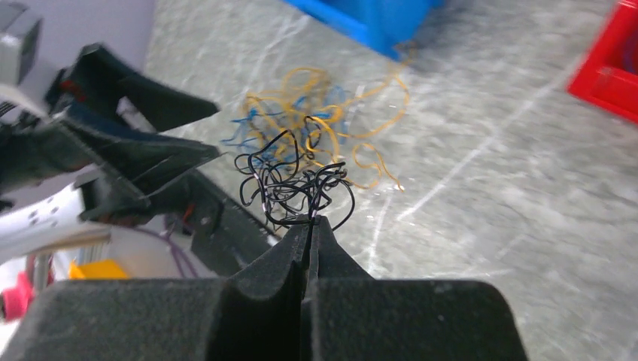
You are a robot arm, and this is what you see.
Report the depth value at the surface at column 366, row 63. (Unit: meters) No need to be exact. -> 0.35
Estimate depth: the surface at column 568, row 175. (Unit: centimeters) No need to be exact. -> 24
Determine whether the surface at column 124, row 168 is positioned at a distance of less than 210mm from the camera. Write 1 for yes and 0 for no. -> 0
